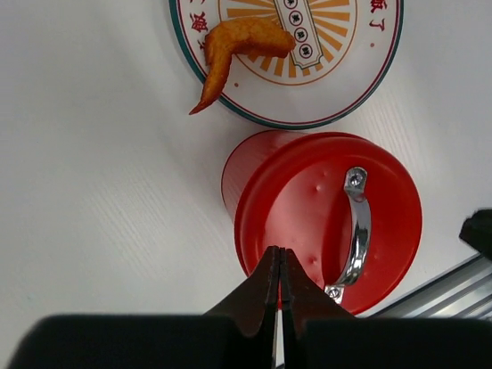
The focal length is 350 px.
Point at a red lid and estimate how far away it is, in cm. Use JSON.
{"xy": [294, 206], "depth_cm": 17.6}
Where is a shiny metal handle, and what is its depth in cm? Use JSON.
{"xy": [355, 179], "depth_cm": 17.8}
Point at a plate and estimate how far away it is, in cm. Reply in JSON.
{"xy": [345, 32], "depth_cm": 31.7}
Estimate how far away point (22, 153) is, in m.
0.28
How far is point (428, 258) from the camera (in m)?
0.41
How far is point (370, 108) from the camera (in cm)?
34.5
